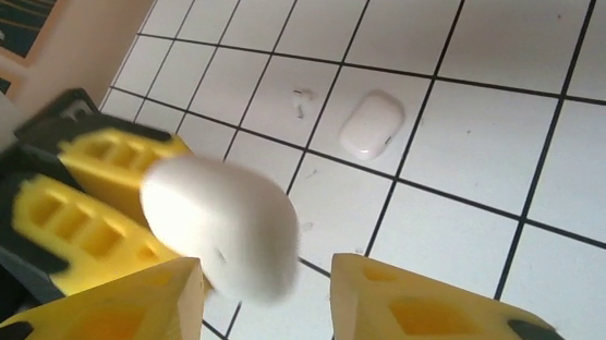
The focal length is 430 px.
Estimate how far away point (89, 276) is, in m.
0.112
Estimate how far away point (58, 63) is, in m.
0.716
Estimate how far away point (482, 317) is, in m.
0.063
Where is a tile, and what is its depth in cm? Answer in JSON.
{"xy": [476, 147], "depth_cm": 34.9}
